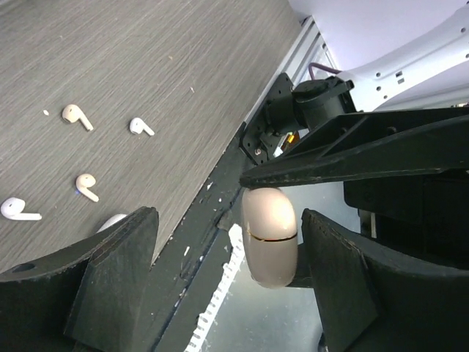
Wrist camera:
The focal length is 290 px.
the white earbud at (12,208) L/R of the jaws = left
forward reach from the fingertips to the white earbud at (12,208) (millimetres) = 54
